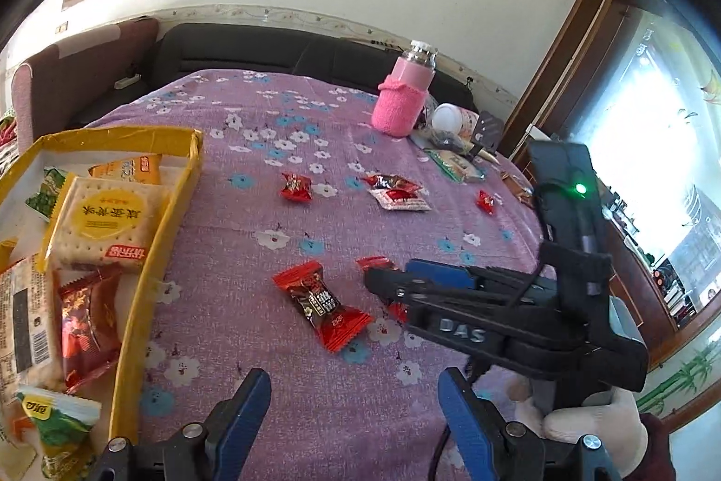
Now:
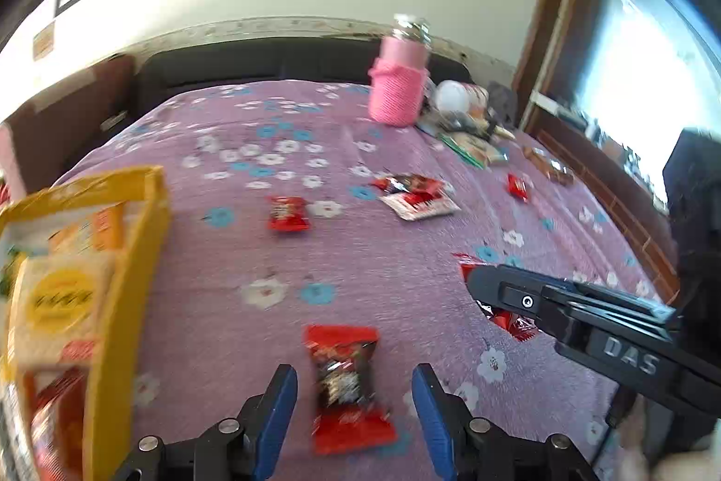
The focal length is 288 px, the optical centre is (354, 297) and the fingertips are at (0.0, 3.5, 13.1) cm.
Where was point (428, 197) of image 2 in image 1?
[406, 195]
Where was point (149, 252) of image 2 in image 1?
[187, 195]
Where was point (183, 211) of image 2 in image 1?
[211, 171]
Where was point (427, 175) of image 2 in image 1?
[408, 179]
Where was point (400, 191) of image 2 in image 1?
[385, 188]
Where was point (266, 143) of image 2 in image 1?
[282, 130]
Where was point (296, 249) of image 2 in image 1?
[299, 214]
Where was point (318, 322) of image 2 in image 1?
[310, 262]
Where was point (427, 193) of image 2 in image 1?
[405, 192]
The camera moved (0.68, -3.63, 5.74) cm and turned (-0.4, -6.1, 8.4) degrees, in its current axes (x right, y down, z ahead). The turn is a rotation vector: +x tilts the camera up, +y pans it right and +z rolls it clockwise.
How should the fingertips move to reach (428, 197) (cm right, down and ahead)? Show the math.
In image 1: (406, 195)
Lens distortion: too large to triangulate
Depth ≈ 24.0 cm
Right of the camera ≈ 6.6 cm
Down from the camera ≈ -8.9 cm
Offset = (right, down, depth) - fingertips = (6.6, -8.9, 24.0) - (0.0, 3.5, 13.1) = (6.6, -12.4, 10.9) cm
Between the fingers? no
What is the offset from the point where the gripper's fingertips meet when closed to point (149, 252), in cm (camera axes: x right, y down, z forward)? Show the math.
In image 1: (187, 195)
Lens distortion: significant, but it mostly cancels in the depth
With the camera's turn undone = (187, 195) rotated by (0.4, 6.1, -8.4) degrees = (213, 220)
Disparity in x = 213 - 149 = 64 px
Pixels from centre = 213 - 354 = -141 px
Depth = (focal length * move right - pixels from centre * move ahead) / disparity = (288 * 0.68 - (-141) * 5.74) / 64 = (195.84 - (-809.34)) / 64 = 1005.18 / 64 = 15.7 cm
Right of the camera ≈ -13.8 cm
Down from the camera ≈ -3.0 cm
Offset = (right, down, depth) - fingertips = (-13.8, -3.0, 15.7) - (0.0, 3.5, 13.1) = (-13.8, -6.5, 2.6) cm
Between the fingers? no
